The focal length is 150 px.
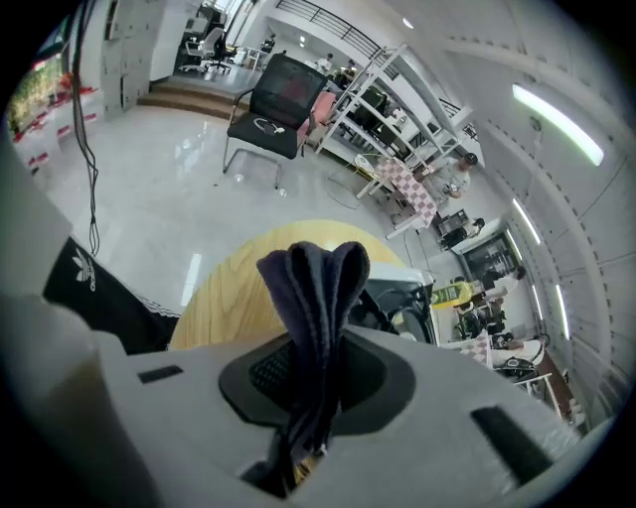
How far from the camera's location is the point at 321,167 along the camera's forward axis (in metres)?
1.92

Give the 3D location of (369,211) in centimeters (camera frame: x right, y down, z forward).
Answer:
(72.4, -55.3, 207.0)

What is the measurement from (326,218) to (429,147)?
2.95m

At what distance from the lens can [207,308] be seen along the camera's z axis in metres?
0.14

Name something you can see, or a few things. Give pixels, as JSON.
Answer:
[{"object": "folded cloth", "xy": [316, 289]}, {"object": "stove", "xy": [401, 298]}]

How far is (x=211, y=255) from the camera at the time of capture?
77.9 cm

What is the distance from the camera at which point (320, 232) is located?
282 millimetres

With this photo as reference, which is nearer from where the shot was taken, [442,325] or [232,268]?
[232,268]

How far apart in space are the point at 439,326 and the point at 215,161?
3.73 metres

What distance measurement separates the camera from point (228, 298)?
154mm

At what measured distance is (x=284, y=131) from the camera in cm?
99.9

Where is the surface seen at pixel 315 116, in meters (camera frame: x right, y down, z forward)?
(-0.046, -1.699, 1.531)

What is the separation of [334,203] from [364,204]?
652mm

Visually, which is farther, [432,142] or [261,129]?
[432,142]

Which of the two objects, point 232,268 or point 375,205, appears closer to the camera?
point 232,268

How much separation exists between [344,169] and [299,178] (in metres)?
1.12

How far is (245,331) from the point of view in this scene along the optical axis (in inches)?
5.81

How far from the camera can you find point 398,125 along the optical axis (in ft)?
13.13
